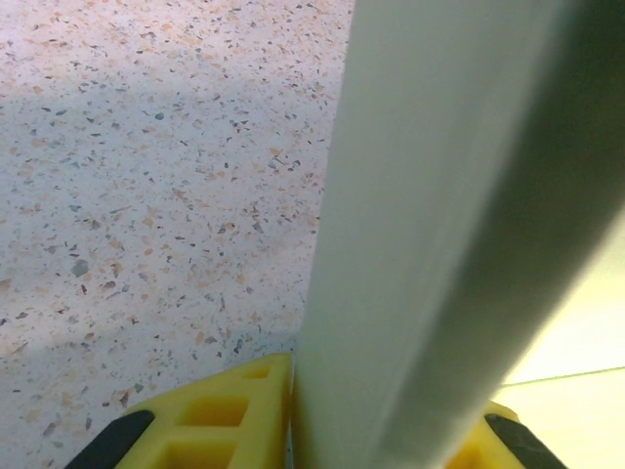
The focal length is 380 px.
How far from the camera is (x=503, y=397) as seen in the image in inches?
4.76

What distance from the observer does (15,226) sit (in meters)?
0.11

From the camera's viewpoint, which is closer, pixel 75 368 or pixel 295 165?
pixel 75 368

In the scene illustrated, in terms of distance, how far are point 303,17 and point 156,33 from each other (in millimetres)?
73

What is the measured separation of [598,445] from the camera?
122 millimetres

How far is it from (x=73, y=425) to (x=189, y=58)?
13.7 cm

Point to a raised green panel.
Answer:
[439, 195]

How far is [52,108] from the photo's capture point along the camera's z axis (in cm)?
13.0

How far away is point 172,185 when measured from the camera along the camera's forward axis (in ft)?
0.42

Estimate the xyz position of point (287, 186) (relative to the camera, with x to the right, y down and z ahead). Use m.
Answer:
(-0.009, -0.018, 0.142)

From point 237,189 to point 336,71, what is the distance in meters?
0.08

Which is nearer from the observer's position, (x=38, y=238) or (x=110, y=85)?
(x=38, y=238)

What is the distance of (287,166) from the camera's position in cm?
14.6

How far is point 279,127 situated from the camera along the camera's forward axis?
154 millimetres

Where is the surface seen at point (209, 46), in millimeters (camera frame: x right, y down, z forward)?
(-45, -81, 164)

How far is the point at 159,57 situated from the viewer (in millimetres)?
154

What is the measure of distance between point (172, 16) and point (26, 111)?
0.08 meters

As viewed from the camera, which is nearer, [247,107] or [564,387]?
[564,387]
